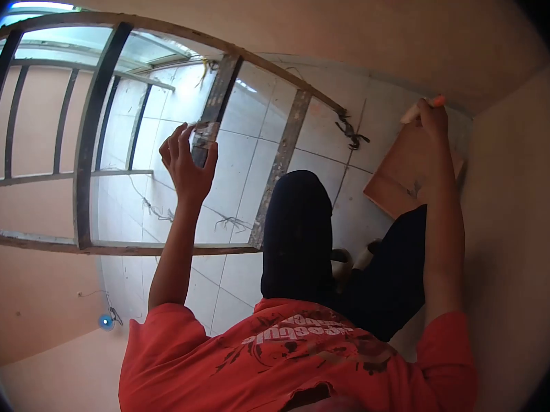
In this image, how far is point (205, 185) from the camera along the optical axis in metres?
0.397

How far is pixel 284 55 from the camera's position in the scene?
74.1cm

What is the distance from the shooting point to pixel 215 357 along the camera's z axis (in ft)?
0.747

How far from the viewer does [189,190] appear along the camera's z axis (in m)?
0.383

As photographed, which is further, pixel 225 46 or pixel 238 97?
pixel 238 97

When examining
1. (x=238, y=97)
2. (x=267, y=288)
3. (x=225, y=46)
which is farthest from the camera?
(x=238, y=97)

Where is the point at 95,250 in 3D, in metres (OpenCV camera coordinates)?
(-0.386, 0.094, 0.326)

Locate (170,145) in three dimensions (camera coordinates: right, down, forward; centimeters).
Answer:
(-20.3, -11.9, 36.6)

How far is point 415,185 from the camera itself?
63.8 centimetres

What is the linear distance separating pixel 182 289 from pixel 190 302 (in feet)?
3.129

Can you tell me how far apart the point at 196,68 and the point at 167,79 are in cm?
29.7

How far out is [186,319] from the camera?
33.4cm

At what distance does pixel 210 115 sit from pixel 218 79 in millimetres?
86

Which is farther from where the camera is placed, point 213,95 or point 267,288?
point 267,288

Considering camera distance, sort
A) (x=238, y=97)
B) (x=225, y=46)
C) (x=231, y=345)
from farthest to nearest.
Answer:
(x=238, y=97) > (x=225, y=46) > (x=231, y=345)

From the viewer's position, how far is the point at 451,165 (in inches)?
12.09

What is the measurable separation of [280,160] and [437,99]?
1.502 ft

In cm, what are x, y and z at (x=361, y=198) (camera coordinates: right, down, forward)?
(32.7, -2.9, 75.3)

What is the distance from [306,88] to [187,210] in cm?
46.9

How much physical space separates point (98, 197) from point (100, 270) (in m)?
0.962

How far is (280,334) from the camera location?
292 mm

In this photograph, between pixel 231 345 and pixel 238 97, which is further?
pixel 238 97

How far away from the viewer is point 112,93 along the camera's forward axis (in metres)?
0.654
